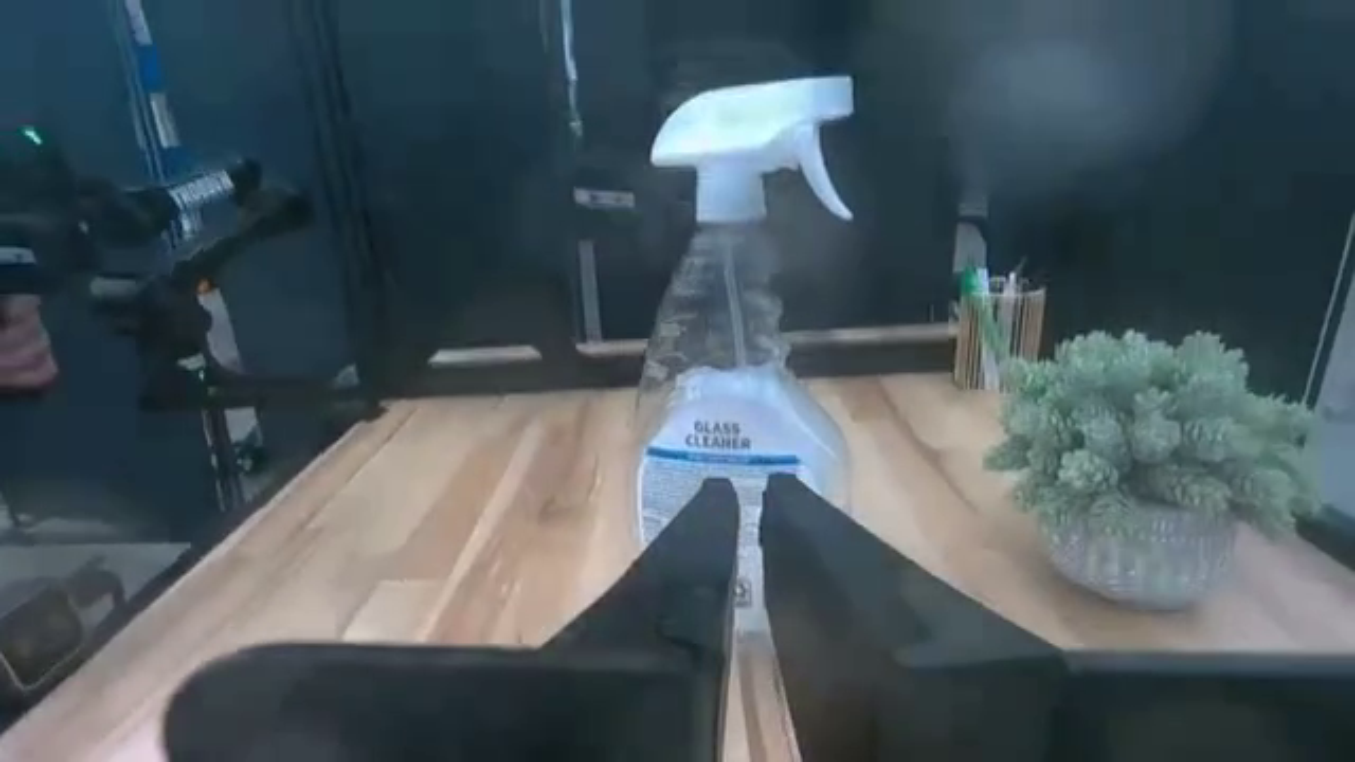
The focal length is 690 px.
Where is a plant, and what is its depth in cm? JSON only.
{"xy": [1135, 422], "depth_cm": 33.8}
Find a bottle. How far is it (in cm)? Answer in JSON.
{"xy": [731, 422], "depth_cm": 32.4}
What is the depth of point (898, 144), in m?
0.721
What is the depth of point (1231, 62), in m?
0.641
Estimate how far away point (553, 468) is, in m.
0.586
